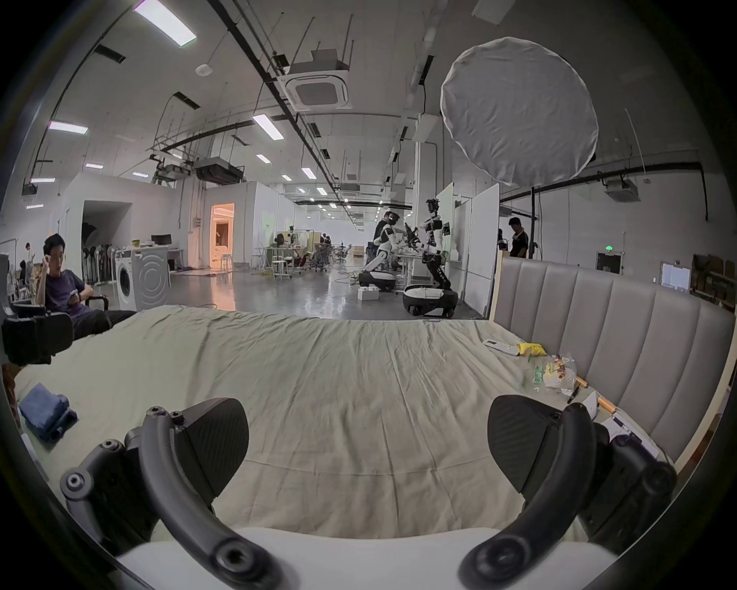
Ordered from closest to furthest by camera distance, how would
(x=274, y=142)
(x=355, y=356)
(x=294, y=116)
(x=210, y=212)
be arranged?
(x=355, y=356) < (x=294, y=116) < (x=274, y=142) < (x=210, y=212)

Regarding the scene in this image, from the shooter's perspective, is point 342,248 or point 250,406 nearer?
point 250,406

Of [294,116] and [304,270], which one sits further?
[304,270]

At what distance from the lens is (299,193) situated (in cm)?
717.9

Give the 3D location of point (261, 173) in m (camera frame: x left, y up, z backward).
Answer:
(3.860, 4.369, -6.419)

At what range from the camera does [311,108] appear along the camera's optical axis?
2.756 metres

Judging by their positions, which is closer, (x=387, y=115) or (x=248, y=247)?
(x=387, y=115)

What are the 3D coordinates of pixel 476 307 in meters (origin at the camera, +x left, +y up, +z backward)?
(-1.541, -0.168, -2.892)

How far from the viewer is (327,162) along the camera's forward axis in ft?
22.991

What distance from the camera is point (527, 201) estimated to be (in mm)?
6545

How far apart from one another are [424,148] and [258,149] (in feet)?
17.697

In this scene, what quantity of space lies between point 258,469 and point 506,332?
1.041m

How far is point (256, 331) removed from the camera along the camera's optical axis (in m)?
0.782

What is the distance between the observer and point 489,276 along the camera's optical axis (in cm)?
250.2

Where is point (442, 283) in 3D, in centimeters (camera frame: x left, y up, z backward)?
(-97.4, 15.5, -278.4)

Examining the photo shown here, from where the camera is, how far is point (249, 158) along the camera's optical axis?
5.757 m

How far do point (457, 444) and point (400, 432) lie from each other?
0.113m

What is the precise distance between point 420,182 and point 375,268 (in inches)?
124.06

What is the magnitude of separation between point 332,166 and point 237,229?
13.424 feet

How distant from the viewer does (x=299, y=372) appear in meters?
0.552

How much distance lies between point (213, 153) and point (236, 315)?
24.952ft

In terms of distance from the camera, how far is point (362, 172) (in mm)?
7192

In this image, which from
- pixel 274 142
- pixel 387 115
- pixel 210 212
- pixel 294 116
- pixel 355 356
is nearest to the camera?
pixel 355 356
